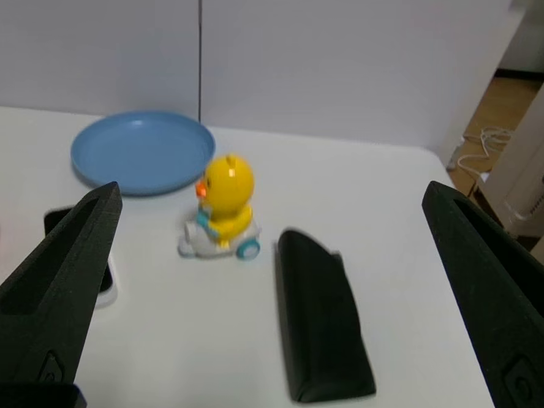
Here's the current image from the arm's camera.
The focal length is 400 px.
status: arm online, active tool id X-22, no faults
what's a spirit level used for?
it's used to check whether a surface is perfectly horizontal or vertical.

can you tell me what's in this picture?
an open gripper faces a tabletop with a plate, a toy duck, a long soft-looking item and another small object partly hidden behind a finger.

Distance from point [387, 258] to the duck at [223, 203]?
21.6 cm

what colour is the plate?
blue

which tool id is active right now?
the active tool id is X-22.

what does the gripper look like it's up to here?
getting ready to pick something up

